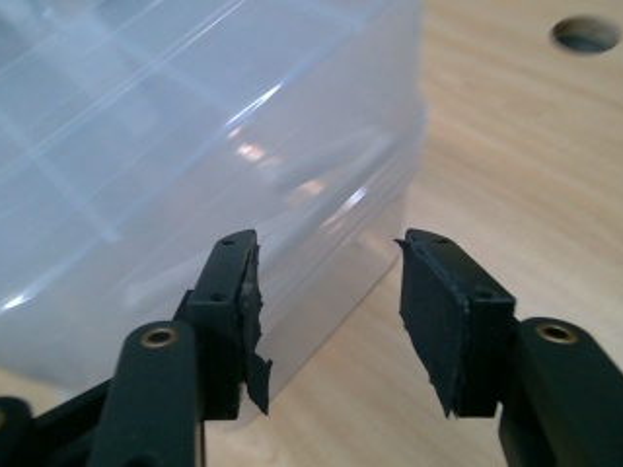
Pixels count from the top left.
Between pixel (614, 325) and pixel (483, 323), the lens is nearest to pixel (483, 323).
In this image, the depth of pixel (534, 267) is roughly 261 mm.
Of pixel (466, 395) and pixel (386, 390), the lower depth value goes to pixel (466, 395).
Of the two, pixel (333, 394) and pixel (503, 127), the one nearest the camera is pixel (333, 394).
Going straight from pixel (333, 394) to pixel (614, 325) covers 159 mm.
